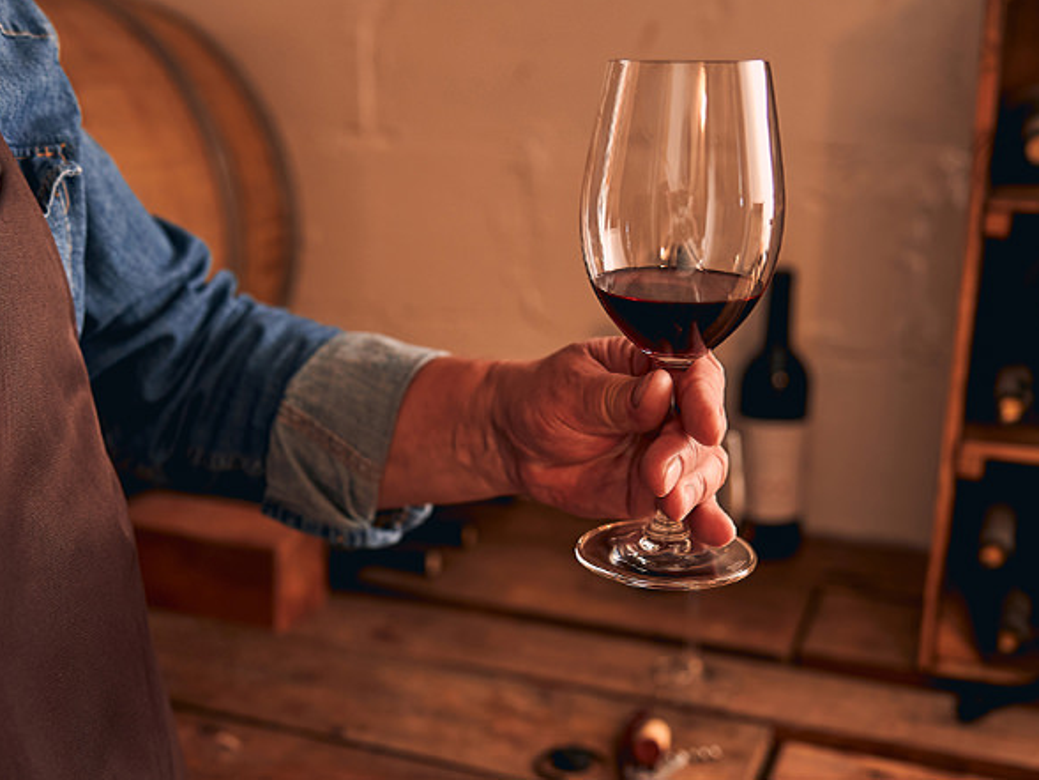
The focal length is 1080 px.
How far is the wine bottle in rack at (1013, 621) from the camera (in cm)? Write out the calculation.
Endpoints: (1019, 589), (1007, 655)
Actual size ≈ 7.4 cm
Size in pixels = √((1019 − 1007)² + (655 − 589)²) = 67 px
Distance = focal length × actual size / size in pixels = 1080 × 7.4 / 67 = 119.3 cm
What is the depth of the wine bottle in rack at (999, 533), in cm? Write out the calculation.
Endpoints: (999, 503), (994, 569)
Actual size ≈ 7.6 cm
Size in pixels = √((999 − 994)² + (569 − 503)²) = 66 px
Distance = focal length × actual size / size in pixels = 1080 × 7.6 / 66 = 124.4 cm
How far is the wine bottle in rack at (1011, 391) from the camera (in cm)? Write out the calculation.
Endpoints: (1012, 364), (1013, 424)
Actual size ≈ 6.7 cm
Size in pixels = √((1013 − 1012)² + (424 − 364)²) = 60 px
Distance = focal length × actual size / size in pixels = 1080 × 6.7 / 60 = 120.6 cm
